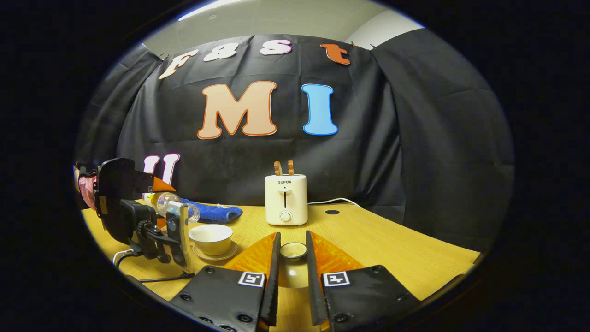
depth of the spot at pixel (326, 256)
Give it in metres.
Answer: 0.092 m
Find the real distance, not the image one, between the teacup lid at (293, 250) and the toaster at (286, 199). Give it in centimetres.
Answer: 30.9 cm
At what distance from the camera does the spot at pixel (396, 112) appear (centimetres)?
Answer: 62.8 cm
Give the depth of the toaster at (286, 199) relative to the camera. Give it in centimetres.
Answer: 42.6 cm
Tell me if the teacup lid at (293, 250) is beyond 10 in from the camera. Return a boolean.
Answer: false
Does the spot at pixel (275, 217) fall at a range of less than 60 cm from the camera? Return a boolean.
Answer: true
